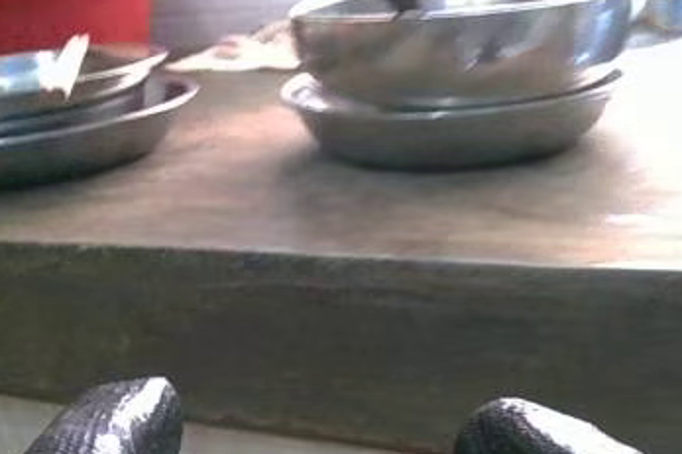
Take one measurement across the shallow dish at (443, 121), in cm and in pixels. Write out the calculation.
Actual size: about 12.9 cm
Endpoints: (305, 123), (596, 119)
Size in the image = sqrt((596 - 305)^2 + (123 - 119)^2) = 291 px
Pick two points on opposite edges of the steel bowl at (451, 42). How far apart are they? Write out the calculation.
Actual size: about 13.8 cm
Endpoints: (301, 57), (628, 26)
Size in the image = sqrt((628 - 301)^2 + (57 - 26)^2) = 328 px
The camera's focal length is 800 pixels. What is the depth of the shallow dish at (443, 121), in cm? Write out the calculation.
Distance = focal length * actual size / size in the image = 800 * 12.9 / 291 = 35.5 cm
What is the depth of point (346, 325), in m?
0.285
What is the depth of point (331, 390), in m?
0.301
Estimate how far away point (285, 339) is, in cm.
29.7
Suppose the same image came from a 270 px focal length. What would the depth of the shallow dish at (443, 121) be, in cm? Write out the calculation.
Distance = focal length * actual size / size in the image = 270 * 12.9 / 291 = 12.0 cm
